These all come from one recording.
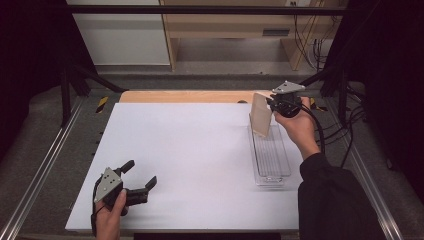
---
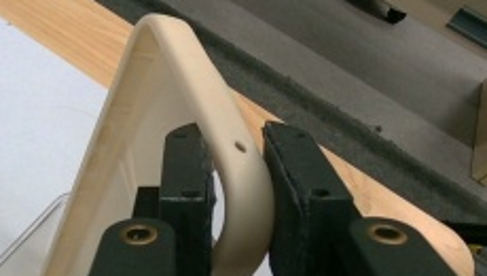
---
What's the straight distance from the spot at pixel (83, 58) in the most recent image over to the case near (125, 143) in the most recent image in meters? 0.25
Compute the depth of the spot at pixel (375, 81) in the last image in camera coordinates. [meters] 1.63
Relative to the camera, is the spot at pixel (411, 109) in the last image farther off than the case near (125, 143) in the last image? yes
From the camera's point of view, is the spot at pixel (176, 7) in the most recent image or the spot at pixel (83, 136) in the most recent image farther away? spot at pixel (176, 7) in the most recent image
